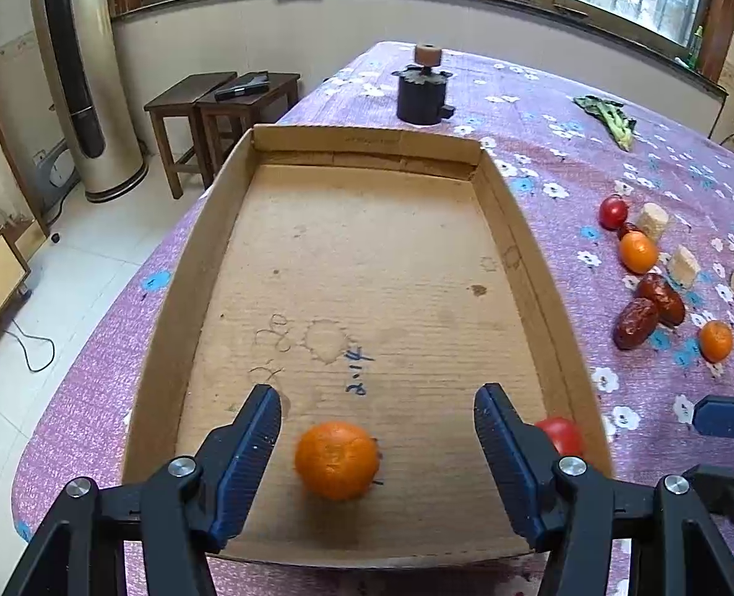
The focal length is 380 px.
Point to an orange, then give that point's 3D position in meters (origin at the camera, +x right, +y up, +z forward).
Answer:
(336, 458), at (-0.012, -0.062, 0.138)

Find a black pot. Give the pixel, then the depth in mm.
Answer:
(422, 94), 382 mm

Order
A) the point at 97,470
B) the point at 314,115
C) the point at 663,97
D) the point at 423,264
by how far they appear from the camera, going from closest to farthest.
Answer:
the point at 97,470 < the point at 423,264 < the point at 314,115 < the point at 663,97

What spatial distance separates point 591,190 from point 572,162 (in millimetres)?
38

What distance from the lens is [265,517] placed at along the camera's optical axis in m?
0.144

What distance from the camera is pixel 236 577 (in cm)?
12.7

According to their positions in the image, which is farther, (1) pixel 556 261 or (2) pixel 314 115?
(2) pixel 314 115

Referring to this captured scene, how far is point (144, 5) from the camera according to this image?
3.934 feet

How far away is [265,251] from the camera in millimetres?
248

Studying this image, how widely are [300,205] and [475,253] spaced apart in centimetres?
13.6

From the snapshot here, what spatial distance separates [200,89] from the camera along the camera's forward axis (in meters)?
1.240

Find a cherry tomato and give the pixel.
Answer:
[613,211]

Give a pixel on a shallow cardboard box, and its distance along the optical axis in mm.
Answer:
[371,137], 308 mm

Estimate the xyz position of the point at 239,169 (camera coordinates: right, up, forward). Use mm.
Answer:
(-98, 98, 270)

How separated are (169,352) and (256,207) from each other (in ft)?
0.479

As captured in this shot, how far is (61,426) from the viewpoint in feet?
0.526

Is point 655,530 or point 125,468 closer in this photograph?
point 655,530

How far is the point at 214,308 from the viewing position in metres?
0.213

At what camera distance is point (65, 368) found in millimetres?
979

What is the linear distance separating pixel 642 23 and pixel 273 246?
1.765 metres

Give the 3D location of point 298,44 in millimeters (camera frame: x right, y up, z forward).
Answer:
(-278, 1004, 1255)
